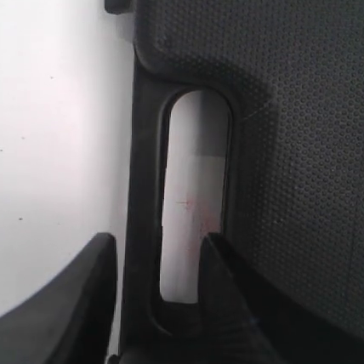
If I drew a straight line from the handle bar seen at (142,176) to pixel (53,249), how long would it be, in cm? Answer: Around 7.5 centimeters.
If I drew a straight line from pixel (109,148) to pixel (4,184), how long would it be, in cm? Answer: Around 5.5 centimeters.
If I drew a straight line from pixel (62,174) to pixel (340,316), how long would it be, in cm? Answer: Around 13.1 centimeters.
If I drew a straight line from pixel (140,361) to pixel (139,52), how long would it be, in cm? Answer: Around 11.2 centimeters.
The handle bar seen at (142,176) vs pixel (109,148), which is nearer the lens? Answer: The handle bar seen at (142,176).
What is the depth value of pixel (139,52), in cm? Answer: Around 14.2 centimeters.
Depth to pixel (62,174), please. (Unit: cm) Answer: Around 19.9 centimeters.
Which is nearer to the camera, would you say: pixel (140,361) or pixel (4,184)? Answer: Pixel (140,361).
